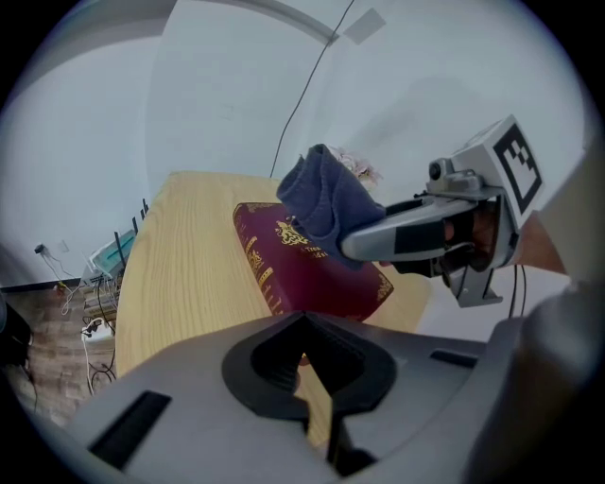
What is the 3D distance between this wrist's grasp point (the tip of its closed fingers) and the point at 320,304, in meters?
0.02

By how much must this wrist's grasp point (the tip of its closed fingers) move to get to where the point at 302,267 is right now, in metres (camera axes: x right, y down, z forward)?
(-0.007, -0.025, 0.043)

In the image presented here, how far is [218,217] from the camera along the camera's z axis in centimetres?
23.9

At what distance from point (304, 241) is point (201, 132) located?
1.984 feet

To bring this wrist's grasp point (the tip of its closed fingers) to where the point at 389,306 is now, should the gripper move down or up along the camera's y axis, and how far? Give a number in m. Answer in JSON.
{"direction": "down", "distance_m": 0.060}

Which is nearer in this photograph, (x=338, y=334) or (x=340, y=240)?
(x=338, y=334)

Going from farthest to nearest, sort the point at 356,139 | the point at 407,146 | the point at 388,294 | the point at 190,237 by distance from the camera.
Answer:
1. the point at 356,139
2. the point at 407,146
3. the point at 190,237
4. the point at 388,294

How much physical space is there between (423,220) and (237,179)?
0.48 m

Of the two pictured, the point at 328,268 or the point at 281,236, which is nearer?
the point at 328,268

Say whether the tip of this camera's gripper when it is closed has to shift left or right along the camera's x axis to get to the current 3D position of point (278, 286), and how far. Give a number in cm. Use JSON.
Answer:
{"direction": "left", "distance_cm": 3.1}

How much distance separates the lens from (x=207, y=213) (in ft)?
0.78

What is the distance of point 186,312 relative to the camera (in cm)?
11.1

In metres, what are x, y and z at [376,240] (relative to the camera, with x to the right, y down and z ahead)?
(0.051, -0.001, 0.092)

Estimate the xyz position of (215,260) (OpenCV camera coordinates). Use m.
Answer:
(-0.115, 0.024, 0.170)

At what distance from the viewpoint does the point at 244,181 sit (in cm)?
40.9

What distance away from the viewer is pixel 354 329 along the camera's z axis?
0.240 ft

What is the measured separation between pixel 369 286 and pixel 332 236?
99 mm

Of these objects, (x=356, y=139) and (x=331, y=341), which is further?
(x=356, y=139)

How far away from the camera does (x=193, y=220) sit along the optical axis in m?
0.21

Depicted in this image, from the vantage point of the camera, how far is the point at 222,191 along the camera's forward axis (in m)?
0.32

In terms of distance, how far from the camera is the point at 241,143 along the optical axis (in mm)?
497

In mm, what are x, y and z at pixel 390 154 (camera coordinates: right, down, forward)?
(297, -295, 389)

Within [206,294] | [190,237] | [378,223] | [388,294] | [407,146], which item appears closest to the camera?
[378,223]

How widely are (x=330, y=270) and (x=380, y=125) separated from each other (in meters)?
0.56

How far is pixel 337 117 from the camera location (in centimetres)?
51.8

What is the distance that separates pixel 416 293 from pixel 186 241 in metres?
0.47

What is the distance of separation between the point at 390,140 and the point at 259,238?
0.53 metres
